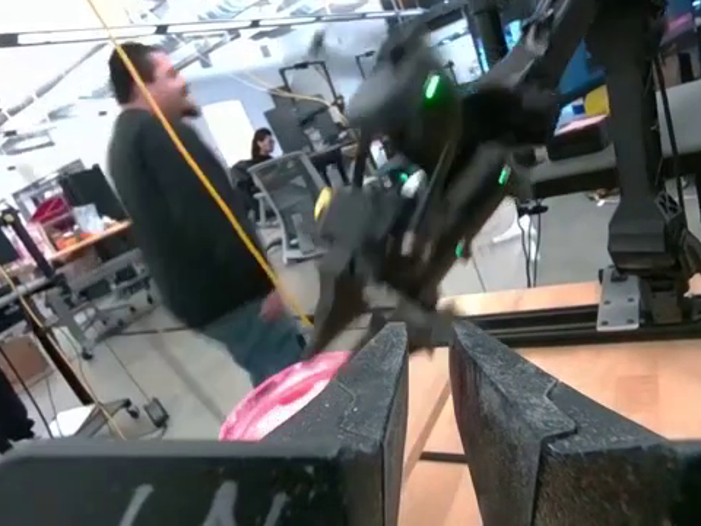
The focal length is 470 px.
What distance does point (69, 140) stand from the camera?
488.1 centimetres

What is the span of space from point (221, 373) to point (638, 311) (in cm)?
270.9

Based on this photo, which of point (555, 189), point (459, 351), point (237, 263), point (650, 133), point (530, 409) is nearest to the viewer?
point (530, 409)

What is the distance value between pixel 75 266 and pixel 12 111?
1.700 m

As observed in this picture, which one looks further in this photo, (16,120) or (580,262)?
(16,120)

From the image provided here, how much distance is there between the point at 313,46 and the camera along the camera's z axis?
520.0 centimetres

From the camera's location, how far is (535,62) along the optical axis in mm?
352

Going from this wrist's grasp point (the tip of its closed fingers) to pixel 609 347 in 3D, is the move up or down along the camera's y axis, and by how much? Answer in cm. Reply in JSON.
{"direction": "down", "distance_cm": 8.8}

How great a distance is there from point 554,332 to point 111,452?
2.192ft

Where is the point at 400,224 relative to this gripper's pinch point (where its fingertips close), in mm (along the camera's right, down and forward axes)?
(14, -45, 199)

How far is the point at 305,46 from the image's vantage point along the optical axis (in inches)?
204.50

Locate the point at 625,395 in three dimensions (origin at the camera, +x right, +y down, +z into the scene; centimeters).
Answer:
(30.4, 14.6, 49.6)

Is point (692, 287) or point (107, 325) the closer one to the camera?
point (692, 287)

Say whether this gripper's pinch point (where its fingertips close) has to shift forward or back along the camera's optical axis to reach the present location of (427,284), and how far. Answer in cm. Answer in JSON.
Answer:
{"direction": "forward", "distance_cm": 21.3}

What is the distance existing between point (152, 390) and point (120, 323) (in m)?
1.612

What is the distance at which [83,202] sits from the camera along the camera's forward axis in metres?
4.509

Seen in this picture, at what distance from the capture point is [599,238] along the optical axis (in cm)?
267.5

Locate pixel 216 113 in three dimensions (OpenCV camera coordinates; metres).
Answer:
(-1.389, -1.568, 5.077)

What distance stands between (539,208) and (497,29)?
373 mm

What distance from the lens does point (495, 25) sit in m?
0.888

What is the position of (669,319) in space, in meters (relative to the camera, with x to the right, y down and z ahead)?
(0.395, 0.069, 0.551)

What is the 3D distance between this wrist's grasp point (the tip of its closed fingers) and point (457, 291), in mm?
1862

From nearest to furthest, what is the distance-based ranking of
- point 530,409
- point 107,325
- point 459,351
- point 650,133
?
point 530,409
point 459,351
point 650,133
point 107,325

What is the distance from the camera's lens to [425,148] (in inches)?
11.94

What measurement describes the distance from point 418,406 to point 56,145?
17.854 feet

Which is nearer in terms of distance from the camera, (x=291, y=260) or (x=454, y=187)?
(x=454, y=187)

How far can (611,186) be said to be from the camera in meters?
0.832
